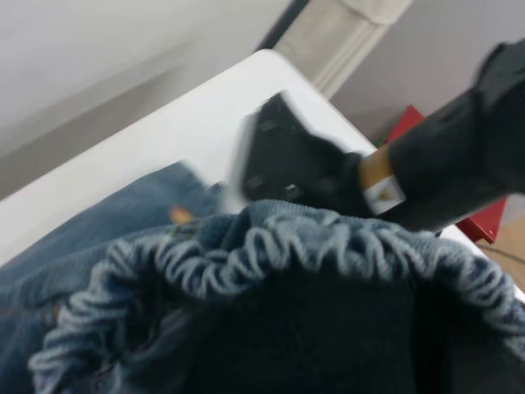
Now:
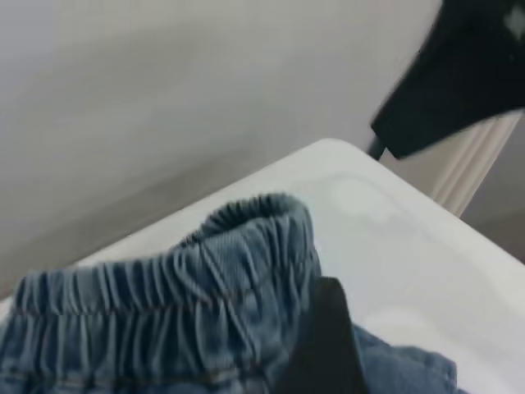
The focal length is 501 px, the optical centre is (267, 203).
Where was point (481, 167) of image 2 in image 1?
[336, 87]
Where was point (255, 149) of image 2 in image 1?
[185, 56]
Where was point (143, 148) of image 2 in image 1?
[119, 51]
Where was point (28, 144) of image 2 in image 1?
[55, 44]
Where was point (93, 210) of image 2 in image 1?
[73, 100]
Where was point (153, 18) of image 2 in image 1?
out of view
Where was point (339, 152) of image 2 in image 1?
[267, 73]
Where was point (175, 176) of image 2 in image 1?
[130, 75]
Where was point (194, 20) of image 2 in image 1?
out of view
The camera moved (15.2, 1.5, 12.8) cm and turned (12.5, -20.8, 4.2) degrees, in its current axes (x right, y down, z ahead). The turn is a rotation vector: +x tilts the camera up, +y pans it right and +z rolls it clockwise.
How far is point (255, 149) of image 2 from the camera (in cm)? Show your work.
Match in image 1: (185, 56)
Lens distortion: small
With the camera's turn undone = (185, 56) rotated by (-12.5, 20.8, -4.2) degrees = (363, 169)
Disparity in x = 363 − 255 = 108 px
Pixels from centre = 363 − 267 = 96 px
Depth = (focal length × move right − pixels from centre × move ahead) / disparity = (501 × 15.2 − 96 × 12.8) / 108 = (7615.2 − 1228.8) / 108 = 6386.4 / 108 = 59.1 cm
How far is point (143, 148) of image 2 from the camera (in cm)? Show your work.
Match in image 1: (119, 51)
Lens distortion: small
With the camera's turn undone = (119, 51) rotated by (-12.5, 20.8, -4.2) degrees = (302, 173)
Disparity in x = 302 − 143 = 159 px
Pixels from centre = 302 − 267 = 35 px
Depth = (focal length × move right − pixels from centre × move ahead) / disparity = (501 × 15.2 − 35 × 12.8) / 159 = (7615.2 − 448) / 159 = 7167.2 / 159 = 45.1 cm
